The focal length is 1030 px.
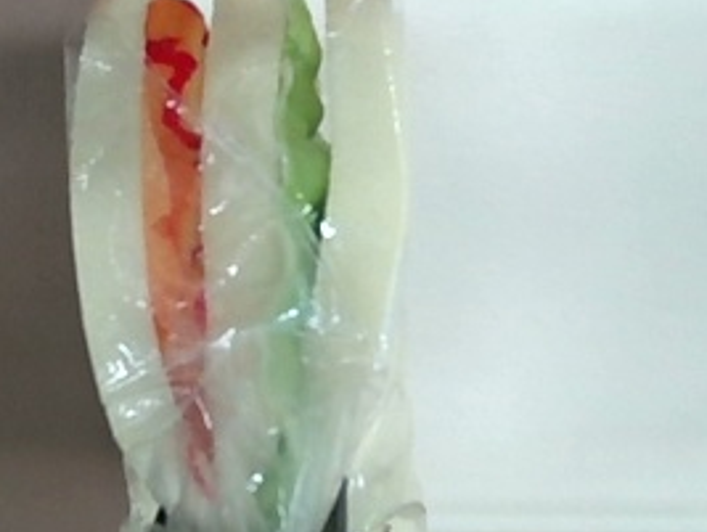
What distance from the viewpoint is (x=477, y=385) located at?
14.30 inches

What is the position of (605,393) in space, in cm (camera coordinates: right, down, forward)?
(8.8, 4.4, 36.4)

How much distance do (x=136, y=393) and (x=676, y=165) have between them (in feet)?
0.81

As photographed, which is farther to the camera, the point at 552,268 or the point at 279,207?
the point at 552,268

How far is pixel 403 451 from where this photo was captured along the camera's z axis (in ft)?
0.51

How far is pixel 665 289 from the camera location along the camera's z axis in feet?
1.15

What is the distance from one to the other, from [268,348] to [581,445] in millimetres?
259

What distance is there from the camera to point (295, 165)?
0.15m

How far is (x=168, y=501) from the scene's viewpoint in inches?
5.14

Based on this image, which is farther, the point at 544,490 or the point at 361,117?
the point at 544,490

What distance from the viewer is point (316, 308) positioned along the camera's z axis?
5.50 inches

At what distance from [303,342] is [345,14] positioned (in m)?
0.06

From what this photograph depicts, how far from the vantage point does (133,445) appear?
135 millimetres

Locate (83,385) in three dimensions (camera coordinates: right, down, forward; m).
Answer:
(-0.096, 0.042, 0.367)

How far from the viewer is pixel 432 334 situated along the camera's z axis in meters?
0.36

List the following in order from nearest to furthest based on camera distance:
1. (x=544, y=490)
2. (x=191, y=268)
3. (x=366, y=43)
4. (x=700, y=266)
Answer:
1. (x=191, y=268)
2. (x=366, y=43)
3. (x=700, y=266)
4. (x=544, y=490)

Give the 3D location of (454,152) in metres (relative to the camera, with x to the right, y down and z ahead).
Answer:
(0.033, -0.037, 0.332)

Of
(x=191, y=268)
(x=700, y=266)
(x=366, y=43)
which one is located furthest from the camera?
(x=700, y=266)

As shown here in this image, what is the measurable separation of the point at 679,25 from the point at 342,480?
23.2 centimetres

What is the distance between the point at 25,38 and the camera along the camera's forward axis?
0.32 meters

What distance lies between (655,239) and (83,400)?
0.21m

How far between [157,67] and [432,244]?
0.663 feet

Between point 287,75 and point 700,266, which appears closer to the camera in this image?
point 287,75
